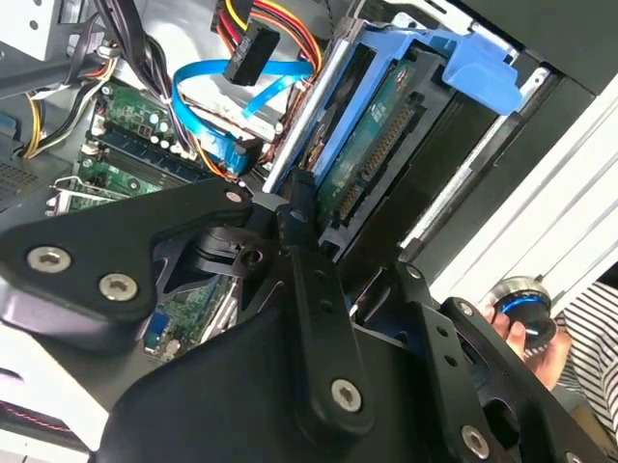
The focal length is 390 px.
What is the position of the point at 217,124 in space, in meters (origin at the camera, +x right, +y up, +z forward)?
(-0.067, 0.078, 0.286)

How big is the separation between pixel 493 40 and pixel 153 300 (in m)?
0.163

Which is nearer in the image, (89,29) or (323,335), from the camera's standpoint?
(323,335)

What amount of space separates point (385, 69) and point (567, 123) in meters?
0.094

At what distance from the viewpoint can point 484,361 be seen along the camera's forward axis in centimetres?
10.3

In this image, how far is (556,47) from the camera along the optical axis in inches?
5.98

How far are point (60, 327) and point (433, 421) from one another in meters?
0.066

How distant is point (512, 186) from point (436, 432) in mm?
148

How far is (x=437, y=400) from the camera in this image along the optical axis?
72mm

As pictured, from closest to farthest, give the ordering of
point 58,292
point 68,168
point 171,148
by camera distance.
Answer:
point 58,292 < point 171,148 < point 68,168

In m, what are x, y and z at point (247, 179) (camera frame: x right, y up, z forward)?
(-0.043, 0.036, 0.280)

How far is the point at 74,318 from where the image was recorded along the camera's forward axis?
0.198ft

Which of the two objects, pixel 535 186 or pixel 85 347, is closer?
pixel 85 347

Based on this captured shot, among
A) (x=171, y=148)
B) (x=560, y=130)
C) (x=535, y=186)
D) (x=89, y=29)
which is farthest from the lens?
(x=535, y=186)

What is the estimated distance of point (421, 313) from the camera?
0.314 ft

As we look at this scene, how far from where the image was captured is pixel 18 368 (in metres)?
0.063

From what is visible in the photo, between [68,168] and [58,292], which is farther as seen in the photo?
[68,168]

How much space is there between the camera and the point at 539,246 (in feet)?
1.326

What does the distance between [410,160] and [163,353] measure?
0.397m

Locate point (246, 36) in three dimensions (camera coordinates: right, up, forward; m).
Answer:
(-0.022, 0.071, 0.140)

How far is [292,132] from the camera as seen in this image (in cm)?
20.2

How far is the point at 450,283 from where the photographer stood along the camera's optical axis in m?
0.432

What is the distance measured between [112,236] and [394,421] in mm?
65
